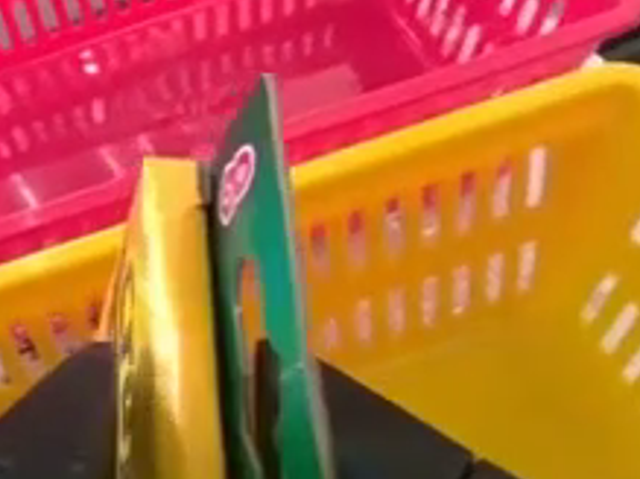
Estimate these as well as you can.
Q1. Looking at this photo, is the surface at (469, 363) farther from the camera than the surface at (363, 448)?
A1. Yes.

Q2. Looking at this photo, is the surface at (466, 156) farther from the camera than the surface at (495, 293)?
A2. No.

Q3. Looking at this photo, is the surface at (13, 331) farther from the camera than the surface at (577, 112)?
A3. No.

